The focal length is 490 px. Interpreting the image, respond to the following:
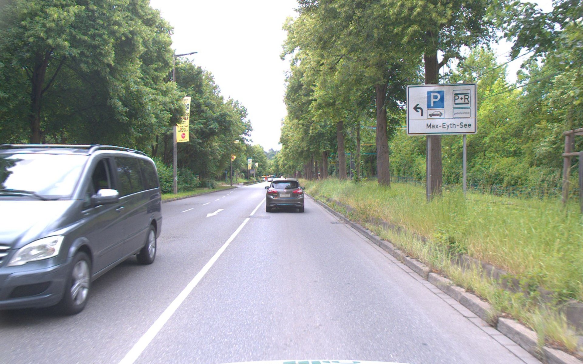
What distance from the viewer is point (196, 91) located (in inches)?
1840

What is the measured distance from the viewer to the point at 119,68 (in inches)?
793

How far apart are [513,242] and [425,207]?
4810 millimetres

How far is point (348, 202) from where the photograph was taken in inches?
850

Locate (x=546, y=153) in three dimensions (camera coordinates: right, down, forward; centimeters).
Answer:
(1787, -174, 3506)

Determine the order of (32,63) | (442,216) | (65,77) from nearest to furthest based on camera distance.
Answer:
(442,216), (32,63), (65,77)

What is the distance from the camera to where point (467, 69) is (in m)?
14.6

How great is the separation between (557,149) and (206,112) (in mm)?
29922

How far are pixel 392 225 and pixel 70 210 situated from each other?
27.4 feet

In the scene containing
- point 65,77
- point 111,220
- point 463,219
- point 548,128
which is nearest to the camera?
point 111,220

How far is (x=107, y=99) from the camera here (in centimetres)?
2304

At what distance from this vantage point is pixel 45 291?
18.6 ft

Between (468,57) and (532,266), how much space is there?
9.81 metres

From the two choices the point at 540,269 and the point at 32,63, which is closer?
the point at 540,269

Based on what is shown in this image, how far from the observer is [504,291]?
5.40m

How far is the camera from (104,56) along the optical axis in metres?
18.3

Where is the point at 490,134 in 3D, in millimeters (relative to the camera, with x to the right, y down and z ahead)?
(18121, -3968, 45711)

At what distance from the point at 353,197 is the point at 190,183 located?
34450 millimetres

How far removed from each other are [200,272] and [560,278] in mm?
5253

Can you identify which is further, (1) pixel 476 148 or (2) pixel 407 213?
(1) pixel 476 148

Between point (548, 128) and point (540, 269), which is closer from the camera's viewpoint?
point (540, 269)

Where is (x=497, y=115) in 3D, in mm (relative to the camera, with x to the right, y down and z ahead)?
(18913, -5715, 46044)

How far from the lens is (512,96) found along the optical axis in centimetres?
4537
